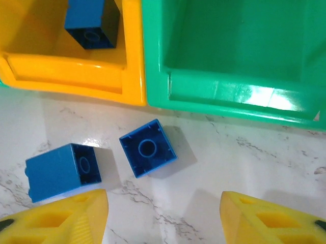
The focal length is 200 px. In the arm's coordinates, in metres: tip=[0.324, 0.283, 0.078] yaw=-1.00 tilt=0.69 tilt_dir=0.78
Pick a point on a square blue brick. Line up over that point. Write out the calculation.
Square blue brick: at (148, 149)
Where the gripper would land: (178, 190)
Offset right in the picture ≈ -0.020 m
Offset up in the picture ≈ 0.030 m
Picture right, in the arm's axes = (cos(yaw), sin(yaw)) = (cos(-1.00), sin(-1.00)) = (0.540, -0.841)
Picture up, in the arm's axes = (-sin(yaw), cos(yaw)) = (0.841, 0.540)
Move = offset right * picture right + offset up * picture up = -0.020 * (0.540, -0.841) + 0.030 * (0.841, 0.540) = (0.014, 0.033) m
New position = tip + move = (0.324, 0.283) + (0.014, 0.033) = (0.338, 0.316) m
Length of the move = sqrt(0.014^2 + 0.033^2) = 0.036 m
Already lined up (within 0.02 m)? 0.036 >= 0.02, so no
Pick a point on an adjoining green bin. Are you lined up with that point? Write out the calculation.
Adjoining green bin: at (229, 89)
Where the gripper would land: (178, 190)
Offset right in the picture ≈ 0.036 m
Offset up in the picture ≈ 0.061 m
Picture right, in the arm's axes = (cos(yaw), sin(yaw)) = (cos(-1.00), sin(-1.00)) = (0.540, -0.841)
Picture up, in the arm's axes = (-sin(yaw), cos(yaw)) = (0.841, 0.540)
Move = offset right * picture right + offset up * picture up = 0.036 * (0.540, -0.841) + 0.061 * (0.841, 0.540) = (0.071, 0.003) m
New position = tip + move = (0.324, 0.283) + (0.071, 0.003) = (0.395, 0.286) m
Length of the move = sqrt(0.071^2 + 0.003^2) = 0.071 m
Lined up (within 0.02 m)? 0.071 >= 0.02, so no
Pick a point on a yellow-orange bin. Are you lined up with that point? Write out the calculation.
Yellow-orange bin: at (66, 76)
Where the gripper would land: (178, 190)
Offset right in the picture ≈ -0.075 m
Offset up in the picture ≈ 0.080 m
Picture right, in the arm's axes = (cos(yaw), sin(yaw)) = (cos(-1.00), sin(-1.00)) = (0.540, -0.841)
Picture up, in the arm's axes = (-sin(yaw), cos(yaw)) = (0.841, 0.540)
Move = offset right * picture right + offset up * picture up = -0.075 * (0.540, -0.841) + 0.080 * (0.841, 0.540) = (0.027, 0.106) m
New position = tip + move = (0.324, 0.283) + (0.027, 0.106) = (0.351, 0.389) m
Length of the move = sqrt(0.027^2 + 0.106^2) = 0.109 m
Lined up (within 0.02 m)? 0.109 >= 0.02, so no
